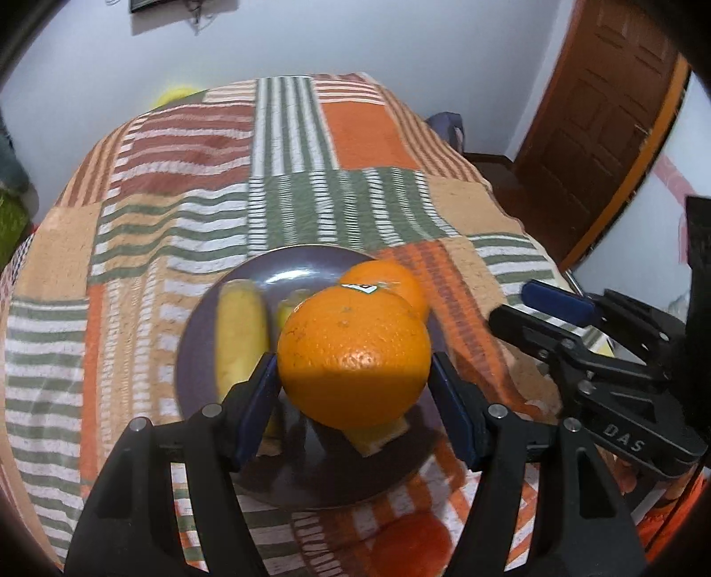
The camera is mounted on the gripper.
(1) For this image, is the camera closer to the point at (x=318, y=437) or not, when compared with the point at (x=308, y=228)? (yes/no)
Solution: Yes
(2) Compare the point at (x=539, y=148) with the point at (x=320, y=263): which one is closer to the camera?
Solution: I'd say the point at (x=320, y=263).
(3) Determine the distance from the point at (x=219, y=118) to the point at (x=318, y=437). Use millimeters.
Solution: My estimate is 410 millimetres.
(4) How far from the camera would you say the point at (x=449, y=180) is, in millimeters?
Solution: Its depth is about 357 millimetres.
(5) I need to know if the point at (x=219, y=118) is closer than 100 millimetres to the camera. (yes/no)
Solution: No
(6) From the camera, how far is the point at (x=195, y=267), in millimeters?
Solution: Depth: 213 millimetres.
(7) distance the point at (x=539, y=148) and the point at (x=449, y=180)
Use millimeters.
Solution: Somewhere around 1801 millimetres.
